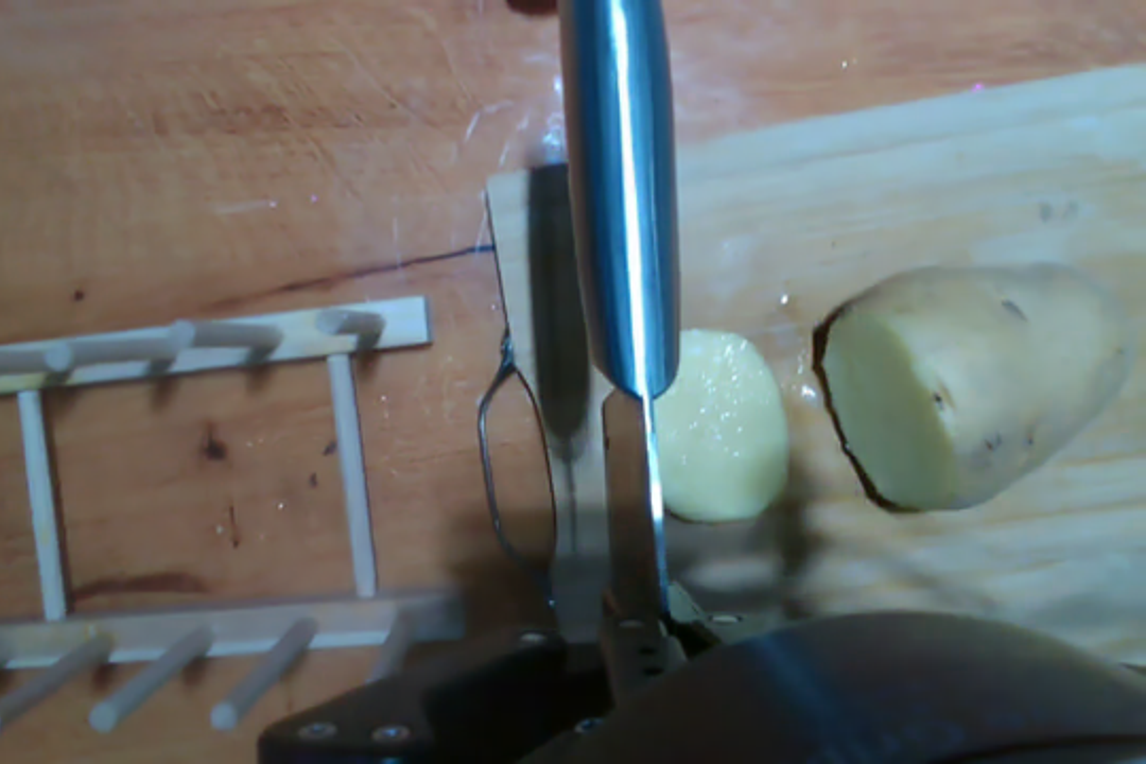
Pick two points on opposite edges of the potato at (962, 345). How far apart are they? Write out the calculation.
Physical span ≈ 8.3 cm
Opposite edges: (913, 272), (1041, 464)
Apparent span = √((1041 − 913)² + (464 − 272)²) = 231 px
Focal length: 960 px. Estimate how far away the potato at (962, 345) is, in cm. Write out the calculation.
Distance = focal length × physical span / apparent span = 960 × 8.3 / 231 = 34.5 cm
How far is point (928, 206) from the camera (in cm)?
37.8
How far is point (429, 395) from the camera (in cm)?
40.7
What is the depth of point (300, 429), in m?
0.410
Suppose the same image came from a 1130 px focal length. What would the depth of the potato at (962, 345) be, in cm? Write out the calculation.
Distance = focal length × physical span / apparent span = 1130 × 8.3 / 231 = 40.6 cm
